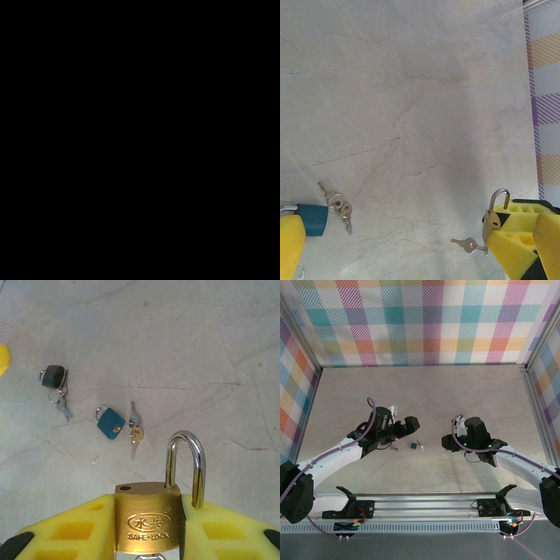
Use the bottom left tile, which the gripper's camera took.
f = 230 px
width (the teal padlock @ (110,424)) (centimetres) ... 2.5
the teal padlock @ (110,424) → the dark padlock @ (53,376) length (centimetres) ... 13.2
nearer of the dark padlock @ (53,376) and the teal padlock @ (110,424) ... teal padlock
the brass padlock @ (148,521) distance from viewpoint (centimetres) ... 8.2
